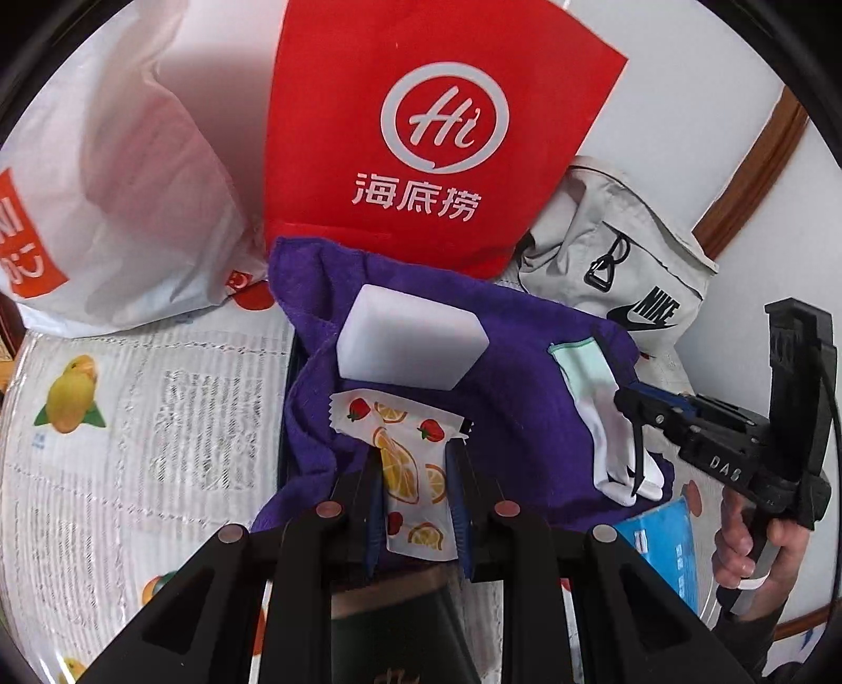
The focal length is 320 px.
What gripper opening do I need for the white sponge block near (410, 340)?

About 5.7 centimetres

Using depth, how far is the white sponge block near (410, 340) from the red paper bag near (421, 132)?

About 13.8 centimetres

